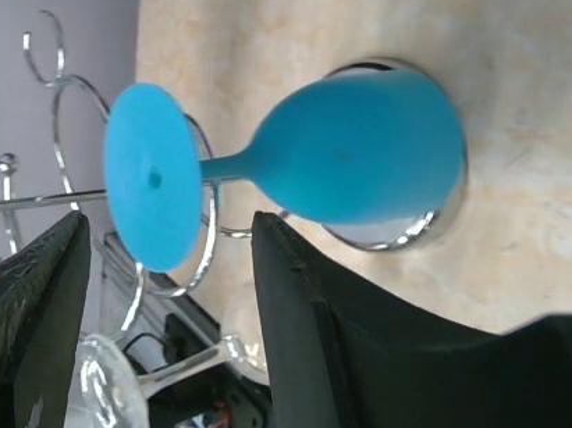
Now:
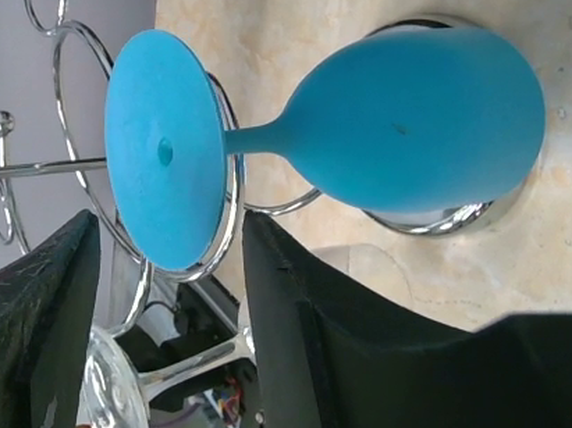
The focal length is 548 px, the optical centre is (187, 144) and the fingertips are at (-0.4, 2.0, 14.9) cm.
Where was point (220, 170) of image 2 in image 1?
[198, 187]
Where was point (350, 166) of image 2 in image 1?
[306, 185]
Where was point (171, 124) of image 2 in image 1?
[160, 155]
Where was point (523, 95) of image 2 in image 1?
[443, 125]
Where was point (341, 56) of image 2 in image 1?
[295, 97]
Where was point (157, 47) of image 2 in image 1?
[148, 96]
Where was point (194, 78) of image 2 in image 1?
[175, 117]
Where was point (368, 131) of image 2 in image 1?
[318, 156]
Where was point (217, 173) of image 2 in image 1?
[196, 190]
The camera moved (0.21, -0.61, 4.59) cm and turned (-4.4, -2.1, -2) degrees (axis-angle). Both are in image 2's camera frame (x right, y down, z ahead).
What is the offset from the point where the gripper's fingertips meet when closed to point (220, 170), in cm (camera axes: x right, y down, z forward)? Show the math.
Same point in image 1: (198, 187)
Lens distortion: small
Without the rotation = (198, 187) rotated by (4.4, 2.1, 2) degrees = (217, 146)
Disparity in y = 146 − 170 = -24 px
Pixels from centre = 146 − 144 = 2 px
Depth = (focal length × move down − pixels from centre × move ahead) / disparity = (548 × (-0.61) − 2 × 4.59) / (-24) = (-334.28 − 9.18) / (-24) = -343.46 / (-24) = 14.3 cm
Right of the camera = (x − centre x) × depth / focal length = (220 − 187) × 14.3 / 548 = 0.9 cm
Down from the camera = (y − centre y) × depth / focal length = (170 − 144) × 14.3 / 548 = 0.7 cm
From the fingertips = (right, down, depth) − fingertips = (0.9, 0.7, 14.3) − (-0.4, 2.0, 14.9) = (1.3, -1.3, -0.6) cm
Between the fingers? maybe
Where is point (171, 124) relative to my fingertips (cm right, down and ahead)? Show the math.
Same point in image 1: (160, 155)
Lens distortion: small
Without the rotation = (160, 155) rotated by (4.4, 2.1, 2) degrees = (180, 112)
Disparity in y = 112 − 124 = -12 px
Pixels from centre = 112 − 144 = -32 px
Depth = (focal length × move down − pixels from centre × move ahead) / disparity = (548 × (-0.61) − (-32) × 4.59) / (-12) = (-334.28 − (-146.88)) / (-12) = -187.4 / (-12) = 15.6 cm
Right of the camera = (x − centre x) × depth / focal length = (171 − 187) × 15.6 / 548 = -0.5 cm
Down from the camera = (y − centre y) × depth / focal length = (124 − 144) × 15.6 / 548 = -0.6 cm
From the fingertips = (right, down, depth) − fingertips = (-0.5, -0.6, 15.6) − (-0.4, 2.0, 14.9) = (-0.1, -2.6, 0.7) cm
Between the fingers? no
